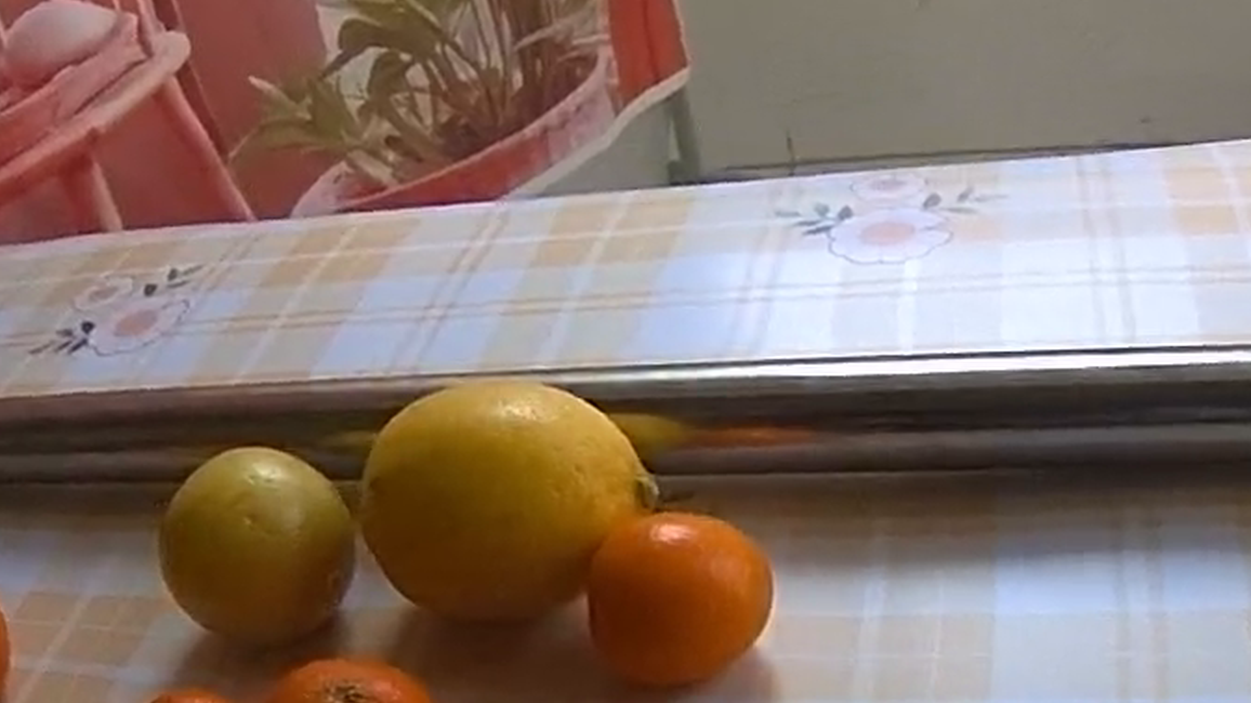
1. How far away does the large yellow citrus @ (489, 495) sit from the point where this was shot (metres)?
The camera is 0.293 m from the large yellow citrus @ (489, 495).
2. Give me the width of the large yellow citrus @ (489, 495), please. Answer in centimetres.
Best guess: 5.4 cm.
